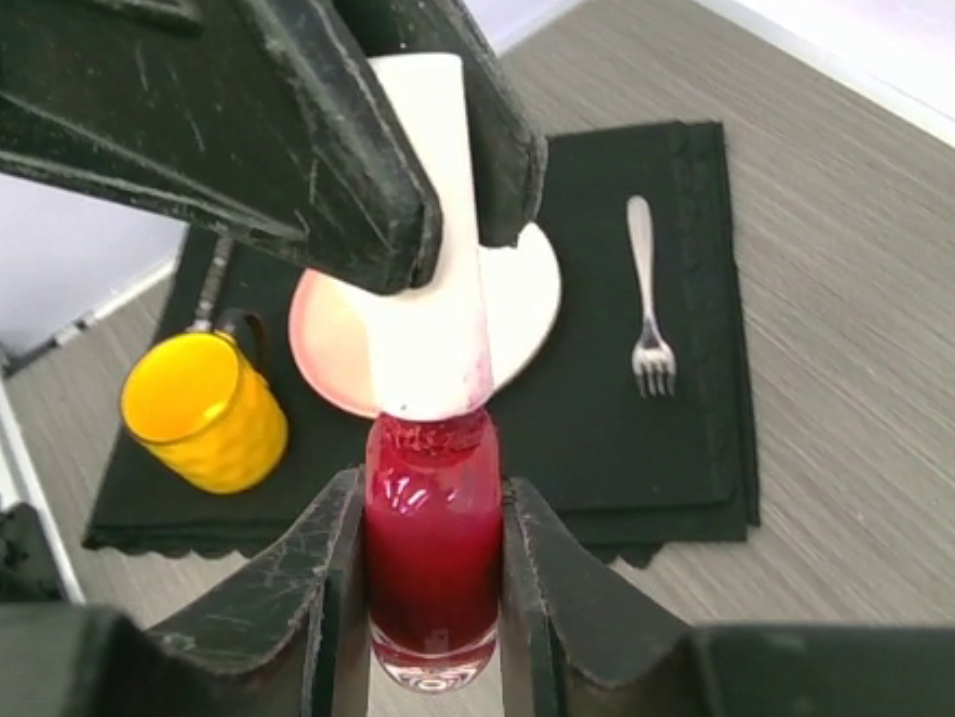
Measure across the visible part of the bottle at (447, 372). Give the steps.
True size ≈ 1.6 cm
Endpoints: (373, 374), (489, 372)
Apparent size = sqrt((489 - 373)^2 + (374 - 372)^2) = 116 px
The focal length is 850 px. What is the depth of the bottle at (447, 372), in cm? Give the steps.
Depth = focal length * true size / apparent size = 850 * 1.6 / 116 = 11.7 cm
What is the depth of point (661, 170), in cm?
66.4
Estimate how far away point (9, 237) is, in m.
0.734
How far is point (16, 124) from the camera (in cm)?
11.2
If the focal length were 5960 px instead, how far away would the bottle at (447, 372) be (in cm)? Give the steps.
Depth = focal length * true size / apparent size = 5960 * 1.6 / 116 = 82.2 cm
